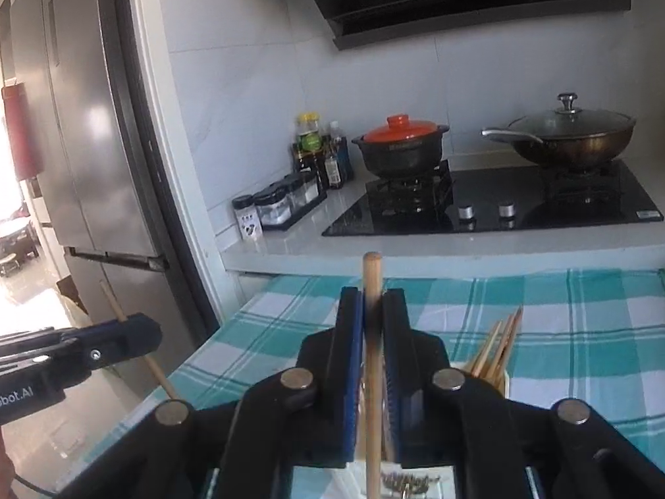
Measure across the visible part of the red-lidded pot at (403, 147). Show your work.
Actual size ≈ 16.6 cm
Opposite edges: (390, 178), (405, 114)
Apparent size = √((405 − 390)² + (178 − 114)²) = 66 px
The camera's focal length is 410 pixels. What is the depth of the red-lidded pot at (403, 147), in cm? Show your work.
Distance = focal length × actual size ÷ apparent size = 410 × 16.6 ÷ 66 = 103.1 cm
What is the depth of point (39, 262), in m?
3.87
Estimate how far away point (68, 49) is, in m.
0.90
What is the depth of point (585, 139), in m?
0.73
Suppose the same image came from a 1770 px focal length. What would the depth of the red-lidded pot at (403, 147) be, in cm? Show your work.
Distance = focal length × actual size ÷ apparent size = 1770 × 16.6 ÷ 66 = 445.2 cm
